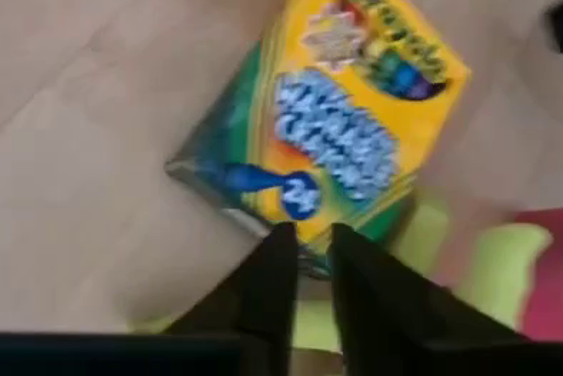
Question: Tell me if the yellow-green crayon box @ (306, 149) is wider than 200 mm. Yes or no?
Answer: No

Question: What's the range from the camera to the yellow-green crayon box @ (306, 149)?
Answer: 15.2 cm

